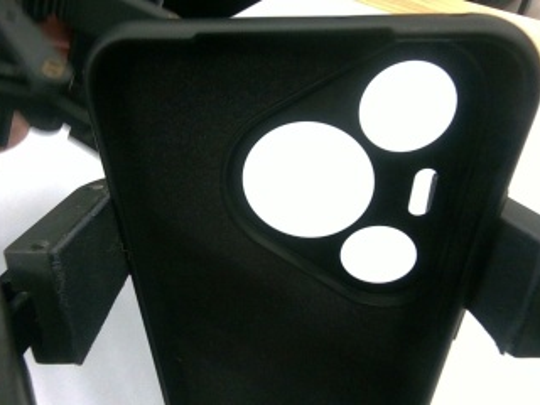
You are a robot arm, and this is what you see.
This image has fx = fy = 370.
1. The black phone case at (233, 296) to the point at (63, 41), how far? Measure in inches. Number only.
5.4
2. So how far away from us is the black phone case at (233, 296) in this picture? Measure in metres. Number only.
0.088
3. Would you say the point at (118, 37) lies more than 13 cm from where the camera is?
no
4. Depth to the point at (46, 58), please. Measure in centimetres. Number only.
9.7
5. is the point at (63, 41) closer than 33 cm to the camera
yes
